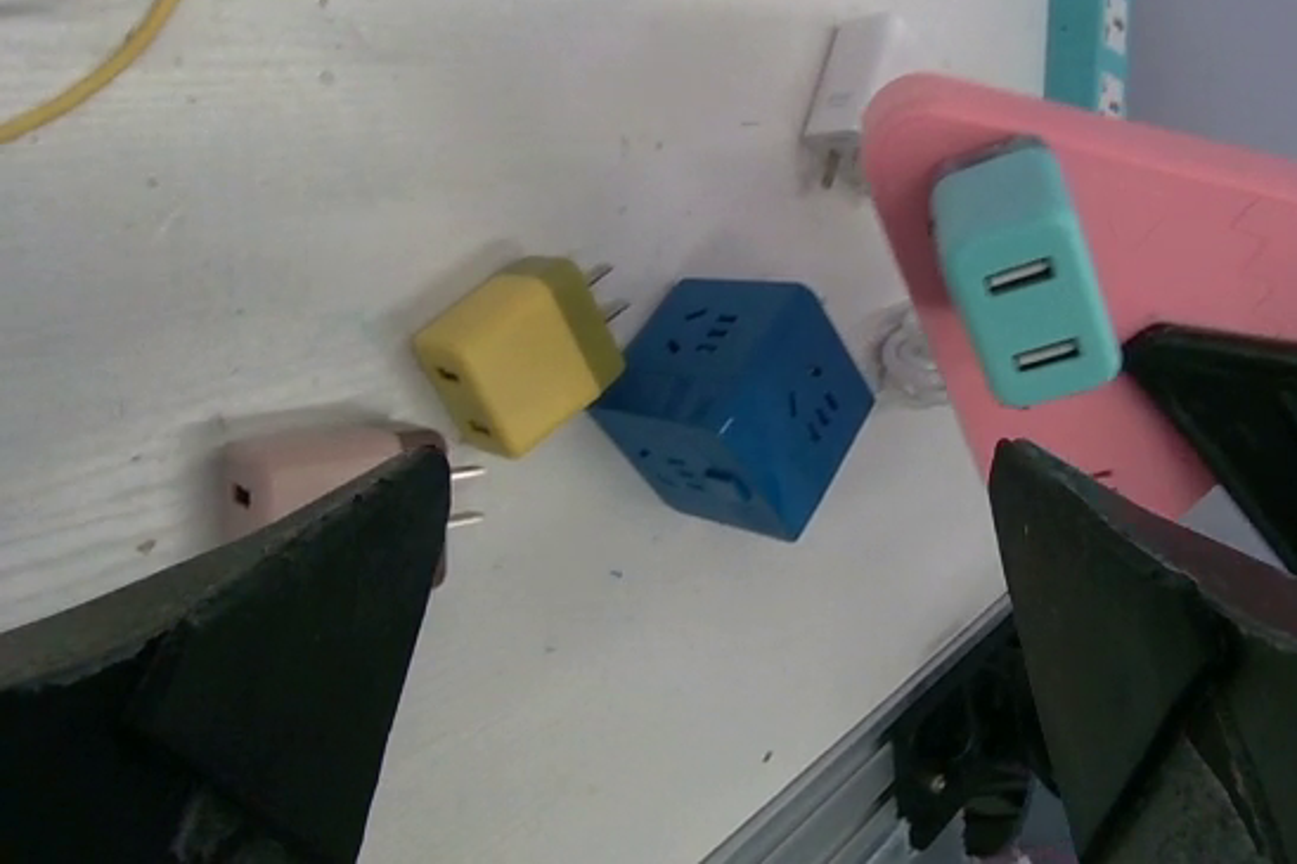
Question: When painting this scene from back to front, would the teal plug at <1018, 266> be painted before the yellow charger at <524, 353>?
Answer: No

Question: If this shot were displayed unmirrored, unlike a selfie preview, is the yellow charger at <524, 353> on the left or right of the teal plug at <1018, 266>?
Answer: Left

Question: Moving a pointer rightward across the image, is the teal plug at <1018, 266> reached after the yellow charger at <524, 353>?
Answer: Yes

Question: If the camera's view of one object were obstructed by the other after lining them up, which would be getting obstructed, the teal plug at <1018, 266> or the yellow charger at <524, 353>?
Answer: The yellow charger

